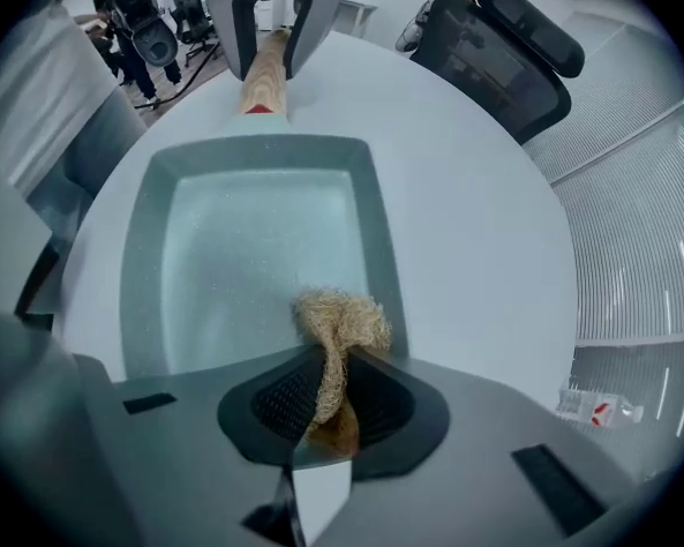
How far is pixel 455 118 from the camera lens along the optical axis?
0.679 ft

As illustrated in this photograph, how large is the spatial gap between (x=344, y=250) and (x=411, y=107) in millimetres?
250

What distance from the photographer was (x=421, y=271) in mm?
139

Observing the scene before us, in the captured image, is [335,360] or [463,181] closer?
[335,360]

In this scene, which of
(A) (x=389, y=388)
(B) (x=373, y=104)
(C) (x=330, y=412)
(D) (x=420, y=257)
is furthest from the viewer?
(B) (x=373, y=104)

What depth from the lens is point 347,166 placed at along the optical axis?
0.123m

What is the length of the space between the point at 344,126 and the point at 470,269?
19.6cm

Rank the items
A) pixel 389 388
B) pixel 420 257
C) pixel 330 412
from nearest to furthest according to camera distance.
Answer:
1. pixel 389 388
2. pixel 330 412
3. pixel 420 257

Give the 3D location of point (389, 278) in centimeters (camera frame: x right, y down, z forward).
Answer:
(2.9, 0.3, 10.6)

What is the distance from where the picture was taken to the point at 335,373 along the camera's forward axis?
0.328 feet

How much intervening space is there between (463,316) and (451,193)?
132 millimetres

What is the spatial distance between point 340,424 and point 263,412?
0.065 metres

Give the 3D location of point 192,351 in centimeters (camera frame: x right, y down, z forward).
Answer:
(-9.8, 5.2, 8.9)

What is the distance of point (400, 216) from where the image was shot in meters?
0.144

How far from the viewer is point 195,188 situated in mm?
104

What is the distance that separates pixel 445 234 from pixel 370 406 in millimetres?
155

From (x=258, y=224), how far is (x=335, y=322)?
0.085 metres

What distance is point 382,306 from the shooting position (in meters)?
0.120

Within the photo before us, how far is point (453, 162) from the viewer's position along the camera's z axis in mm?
178

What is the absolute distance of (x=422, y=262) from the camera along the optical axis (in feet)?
0.462

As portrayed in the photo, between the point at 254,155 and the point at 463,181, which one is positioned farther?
the point at 463,181

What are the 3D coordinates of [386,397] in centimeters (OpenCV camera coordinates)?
(1.9, 5.3, 6.6)
